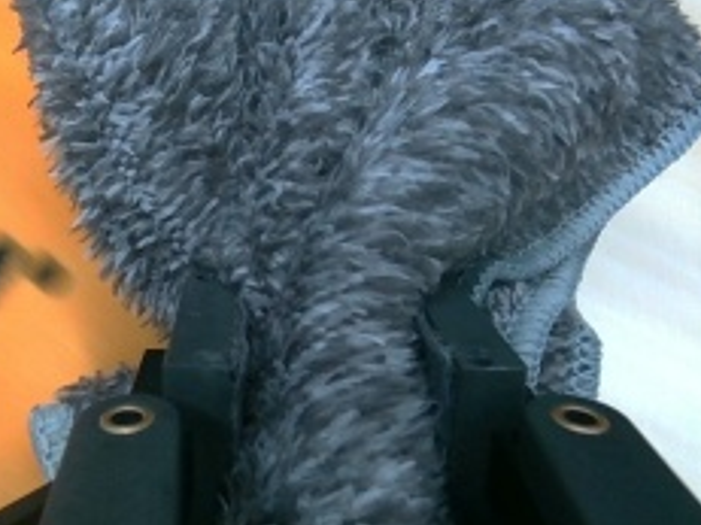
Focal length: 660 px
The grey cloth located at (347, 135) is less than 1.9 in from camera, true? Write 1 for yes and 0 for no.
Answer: 0
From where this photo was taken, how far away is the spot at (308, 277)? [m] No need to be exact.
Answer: 0.09
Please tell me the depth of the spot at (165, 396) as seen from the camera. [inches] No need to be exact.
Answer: 3
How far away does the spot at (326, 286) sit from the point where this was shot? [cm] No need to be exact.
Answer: 9
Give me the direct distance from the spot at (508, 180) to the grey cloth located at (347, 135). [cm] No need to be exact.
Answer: 2
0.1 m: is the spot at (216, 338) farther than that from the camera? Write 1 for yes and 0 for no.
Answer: 0
